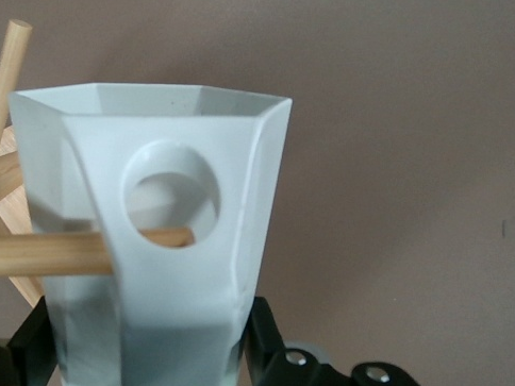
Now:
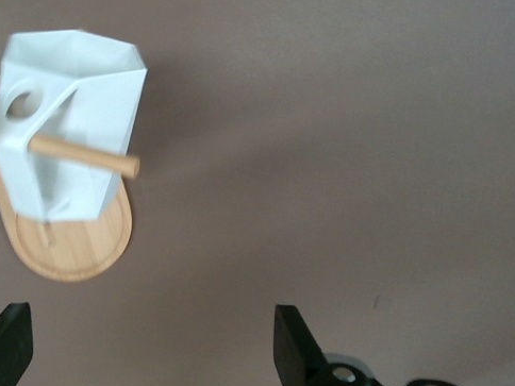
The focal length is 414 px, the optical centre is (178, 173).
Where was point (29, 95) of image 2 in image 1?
moved
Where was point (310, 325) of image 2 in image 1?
[431, 283]
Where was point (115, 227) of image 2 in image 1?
hidden
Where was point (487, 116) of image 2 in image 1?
out of view
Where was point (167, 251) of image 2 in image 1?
hidden
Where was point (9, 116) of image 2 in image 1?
moved
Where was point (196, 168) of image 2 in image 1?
hidden
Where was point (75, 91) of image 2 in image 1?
moved
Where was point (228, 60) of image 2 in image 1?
[222, 1]
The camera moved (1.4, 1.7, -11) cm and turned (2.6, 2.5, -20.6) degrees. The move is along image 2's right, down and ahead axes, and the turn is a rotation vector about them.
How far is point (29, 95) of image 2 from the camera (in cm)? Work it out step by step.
In image 1: it moved, so can't triangulate
Depth ≈ 20.5 cm
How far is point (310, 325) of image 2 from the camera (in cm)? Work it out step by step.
In image 1: (431, 283)
Lens distortion: small
With the camera's turn undone = (431, 283) rotated by (-2.6, -2.5, 20.6) degrees = (354, 379)
Shift in y = 379 − 325 = 54 px
Pixels from centre = 379 − 173 = 206 px
Depth = (focal length × move down − pixels from centre × move ahead) / shift = (414 × 1.7 − 206 × (-11)) / 54 = (703.8 − (-2266)) / 54 = 2969.8 / 54 = 55.0 cm
